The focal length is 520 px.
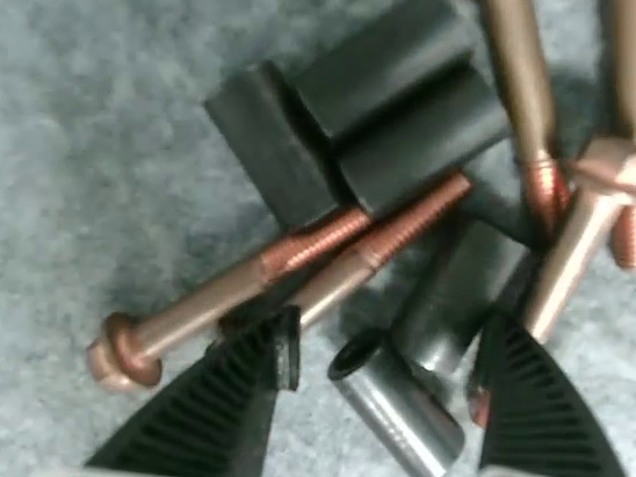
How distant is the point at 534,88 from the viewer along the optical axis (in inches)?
4.18

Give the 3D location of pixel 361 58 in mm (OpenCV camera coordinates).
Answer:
(9, -35, 102)

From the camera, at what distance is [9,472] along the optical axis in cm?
15.1

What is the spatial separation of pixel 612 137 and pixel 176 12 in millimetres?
99

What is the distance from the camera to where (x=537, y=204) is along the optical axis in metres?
0.116

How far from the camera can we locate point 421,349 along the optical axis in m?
0.119

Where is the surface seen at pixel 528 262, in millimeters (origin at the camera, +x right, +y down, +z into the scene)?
(47, 5, 117)

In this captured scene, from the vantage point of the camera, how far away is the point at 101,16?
11.7 cm

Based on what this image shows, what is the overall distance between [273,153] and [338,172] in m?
0.015

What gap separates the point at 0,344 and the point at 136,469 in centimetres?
8.2

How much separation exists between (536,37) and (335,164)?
1.90 inches

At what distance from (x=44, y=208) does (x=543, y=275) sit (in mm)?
119

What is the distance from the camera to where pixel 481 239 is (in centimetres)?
11.3

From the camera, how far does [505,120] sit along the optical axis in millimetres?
106

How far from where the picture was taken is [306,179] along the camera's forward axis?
0.361 feet

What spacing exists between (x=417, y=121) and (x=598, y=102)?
43 mm

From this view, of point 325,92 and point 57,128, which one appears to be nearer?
point 325,92

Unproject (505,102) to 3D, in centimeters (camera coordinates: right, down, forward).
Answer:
(4.0, -2.9, 11.0)

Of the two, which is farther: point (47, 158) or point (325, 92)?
point (47, 158)

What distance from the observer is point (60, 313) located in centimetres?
13.7

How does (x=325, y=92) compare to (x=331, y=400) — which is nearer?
(x=325, y=92)
